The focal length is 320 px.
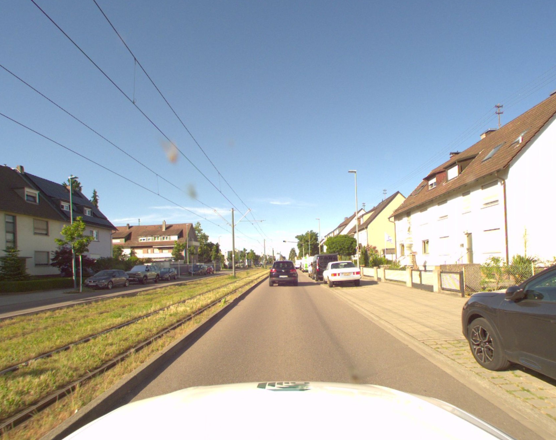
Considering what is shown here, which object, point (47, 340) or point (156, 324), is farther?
point (156, 324)

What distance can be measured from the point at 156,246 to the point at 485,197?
68834 millimetres

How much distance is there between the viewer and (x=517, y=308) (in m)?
3.47

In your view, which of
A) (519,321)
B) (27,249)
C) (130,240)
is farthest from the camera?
(130,240)

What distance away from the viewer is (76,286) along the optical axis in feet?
83.3

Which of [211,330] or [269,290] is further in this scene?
[269,290]

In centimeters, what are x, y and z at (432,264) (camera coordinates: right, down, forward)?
(1274, 364, 2604)

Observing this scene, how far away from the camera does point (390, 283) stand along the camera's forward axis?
17820 millimetres

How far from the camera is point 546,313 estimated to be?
10.0 ft

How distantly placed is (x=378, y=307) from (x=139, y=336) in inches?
268

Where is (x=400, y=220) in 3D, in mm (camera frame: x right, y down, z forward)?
(12847, 234, 33608)

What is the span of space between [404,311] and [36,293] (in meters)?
22.3

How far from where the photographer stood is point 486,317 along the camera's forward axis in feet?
13.3

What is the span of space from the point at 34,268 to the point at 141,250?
47.8m

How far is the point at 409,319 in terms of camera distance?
7.47 meters

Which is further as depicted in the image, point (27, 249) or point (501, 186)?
point (27, 249)

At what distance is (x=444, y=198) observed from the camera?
2423 cm

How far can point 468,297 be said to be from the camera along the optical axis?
15.4 feet

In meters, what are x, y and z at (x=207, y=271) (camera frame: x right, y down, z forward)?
(-11.42, 8.34, 51.47)

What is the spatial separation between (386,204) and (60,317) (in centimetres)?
4312

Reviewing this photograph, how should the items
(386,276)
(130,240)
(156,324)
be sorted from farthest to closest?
(130,240) > (386,276) > (156,324)

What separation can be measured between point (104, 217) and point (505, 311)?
46.7 meters

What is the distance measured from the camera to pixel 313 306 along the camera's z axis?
10548mm
